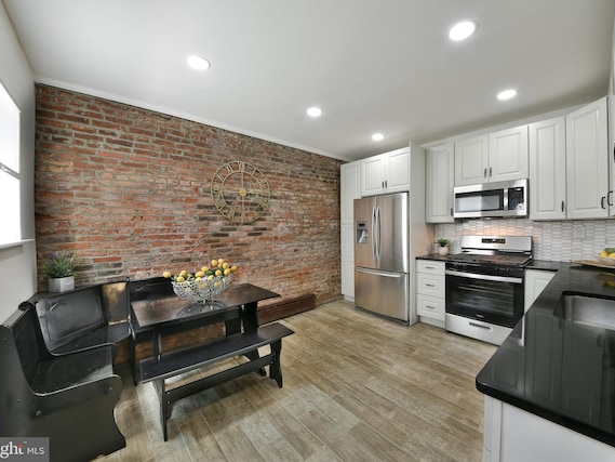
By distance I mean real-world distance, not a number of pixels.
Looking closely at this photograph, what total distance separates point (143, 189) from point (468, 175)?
3.71 m

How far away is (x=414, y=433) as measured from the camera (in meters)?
1.62

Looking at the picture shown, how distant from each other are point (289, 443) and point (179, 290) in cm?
128

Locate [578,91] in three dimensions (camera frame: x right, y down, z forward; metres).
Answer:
(2.57, -1.32, 2.28)

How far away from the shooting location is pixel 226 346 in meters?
1.99

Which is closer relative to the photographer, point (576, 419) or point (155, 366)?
point (576, 419)

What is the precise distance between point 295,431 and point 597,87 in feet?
12.6

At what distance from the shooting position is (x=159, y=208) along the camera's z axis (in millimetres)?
2765

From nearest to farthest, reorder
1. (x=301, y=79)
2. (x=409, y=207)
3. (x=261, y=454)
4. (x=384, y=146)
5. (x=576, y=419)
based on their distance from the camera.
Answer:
(x=576, y=419) < (x=261, y=454) < (x=301, y=79) < (x=409, y=207) < (x=384, y=146)

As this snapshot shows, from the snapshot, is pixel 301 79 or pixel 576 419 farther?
pixel 301 79

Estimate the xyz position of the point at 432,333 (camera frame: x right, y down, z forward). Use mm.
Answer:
(1540, 1251, 3036)

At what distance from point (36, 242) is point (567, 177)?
4.83 m

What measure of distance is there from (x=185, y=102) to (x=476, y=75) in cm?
271

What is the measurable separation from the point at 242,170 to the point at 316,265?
1.85m

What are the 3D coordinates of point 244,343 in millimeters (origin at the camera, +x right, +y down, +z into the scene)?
(-482, 881, 2030)

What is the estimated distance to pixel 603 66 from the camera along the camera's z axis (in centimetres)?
191

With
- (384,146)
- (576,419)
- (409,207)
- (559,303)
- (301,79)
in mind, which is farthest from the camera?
(384,146)

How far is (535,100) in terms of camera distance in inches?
96.3

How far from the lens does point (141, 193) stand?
267 cm

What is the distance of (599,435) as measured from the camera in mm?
449

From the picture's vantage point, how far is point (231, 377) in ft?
6.57

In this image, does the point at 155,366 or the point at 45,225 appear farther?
the point at 45,225

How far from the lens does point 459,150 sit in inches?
124
